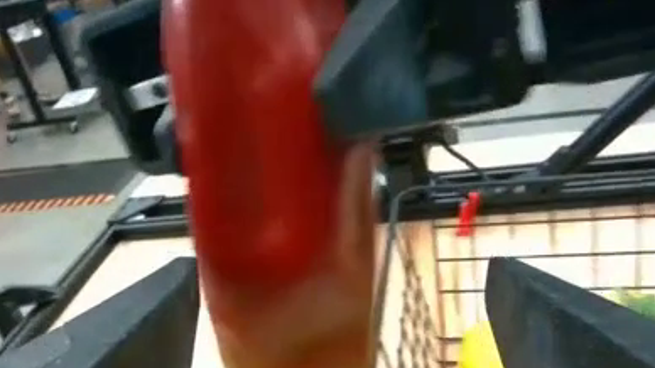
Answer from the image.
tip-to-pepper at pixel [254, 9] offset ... Left by 0.7 inches, up by 2.0 inches, forward by 0.1 inches
